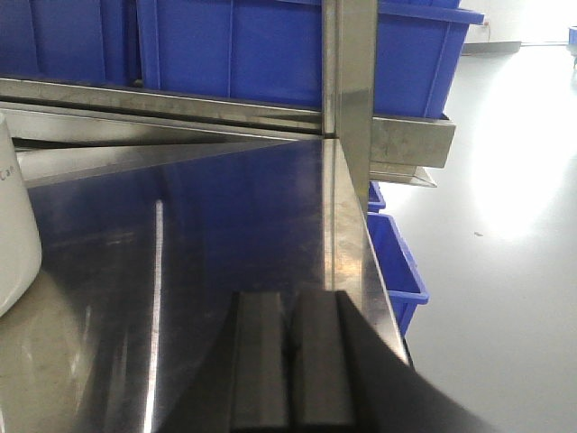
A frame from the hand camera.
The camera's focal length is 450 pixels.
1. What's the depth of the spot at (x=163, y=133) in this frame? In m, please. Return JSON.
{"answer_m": 0.588}
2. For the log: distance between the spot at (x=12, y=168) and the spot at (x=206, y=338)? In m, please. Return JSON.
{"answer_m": 0.162}
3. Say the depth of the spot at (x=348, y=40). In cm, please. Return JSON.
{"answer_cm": 52.5}
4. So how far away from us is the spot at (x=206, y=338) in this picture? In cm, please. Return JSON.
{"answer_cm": 27.1}
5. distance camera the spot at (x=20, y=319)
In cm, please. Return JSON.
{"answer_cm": 29.5}
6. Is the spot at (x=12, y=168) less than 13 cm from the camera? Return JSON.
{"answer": false}
